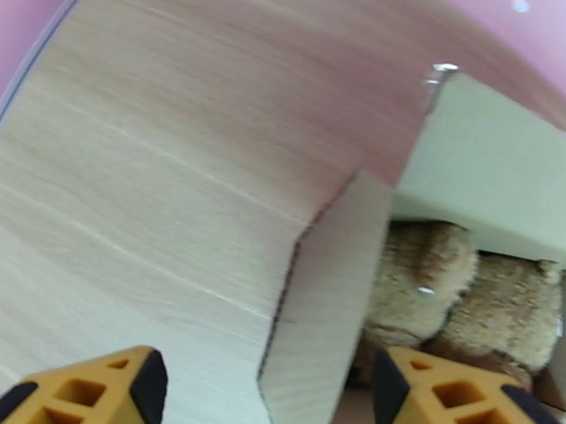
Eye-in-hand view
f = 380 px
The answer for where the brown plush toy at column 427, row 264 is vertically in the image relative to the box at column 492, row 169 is down.
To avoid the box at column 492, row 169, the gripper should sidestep left.
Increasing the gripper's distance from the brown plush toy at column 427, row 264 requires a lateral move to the left.
